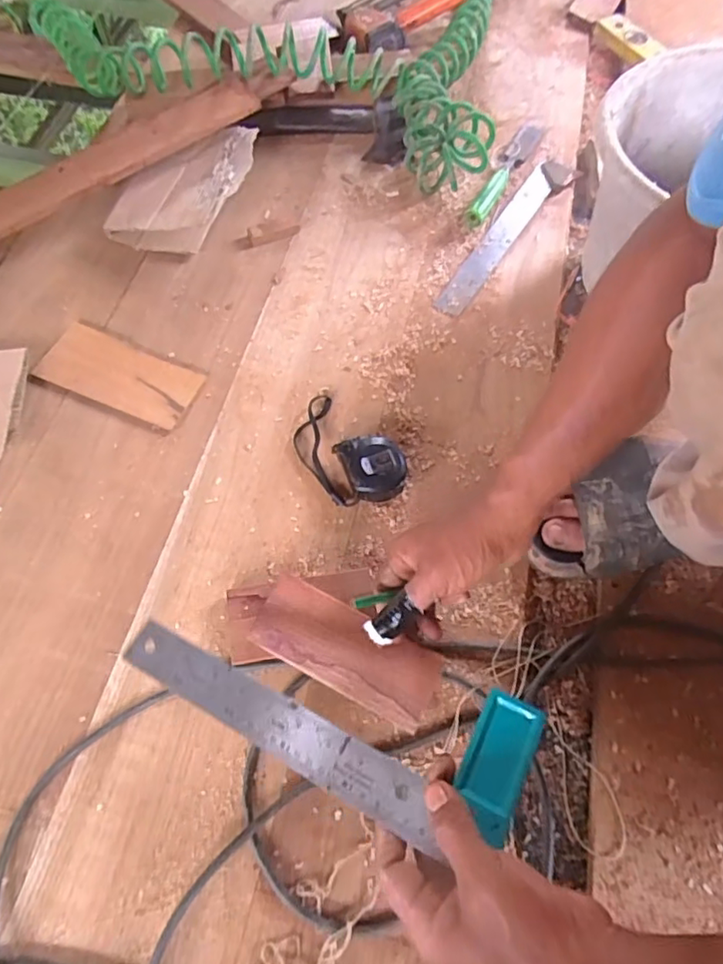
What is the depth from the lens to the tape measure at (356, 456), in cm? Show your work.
Edges: (300, 423), (399, 495)
True size parallel to the image plane: about 12.4 cm
Size in the image = sqrt((399 - 300)^2 + (495 - 423)^2) = 122 px
Focal length: about 570 px
Depth = focal length * true size / size in the image = 570 * 12.4 / 122 = 57.9 cm
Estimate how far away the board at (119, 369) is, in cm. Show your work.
Edges: (51, 346), (190, 406)
True size parallel to the image plane: about 16.8 cm
Size in the image = sqrt((190 - 51)^2 + (406 - 346)^2) = 151 px
Depth = focal length * true size / size in the image = 570 * 16.8 / 151 = 63.4 cm
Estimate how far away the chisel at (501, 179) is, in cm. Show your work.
Edges: (538, 125), (468, 226)
True size parallel to the image plane: about 16.7 cm
Size in the image = sqrt((538 - 468)^2 + (226 - 125)^2) = 123 px
Depth = focal length * true size / size in the image = 570 * 16.7 / 123 = 77.4 cm
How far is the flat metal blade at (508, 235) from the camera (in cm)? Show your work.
Edges: (562, 164), (439, 310)
True size parallel to the image plane: about 24.6 cm
Size in the image = sqrt((562 - 439)^2 + (310 - 164)^2) = 191 px
Depth = focal length * true size / size in the image = 570 * 24.6 / 191 = 73.4 cm
